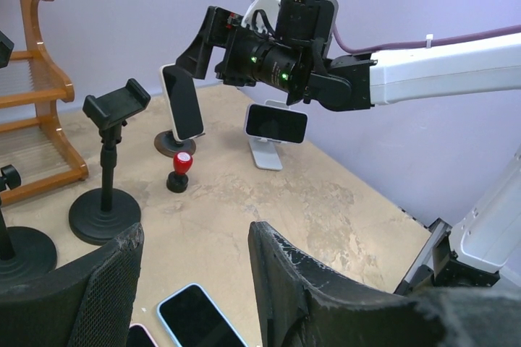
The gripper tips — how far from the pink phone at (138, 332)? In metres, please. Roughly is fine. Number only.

0.30

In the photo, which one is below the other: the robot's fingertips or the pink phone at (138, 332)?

the pink phone at (138, 332)

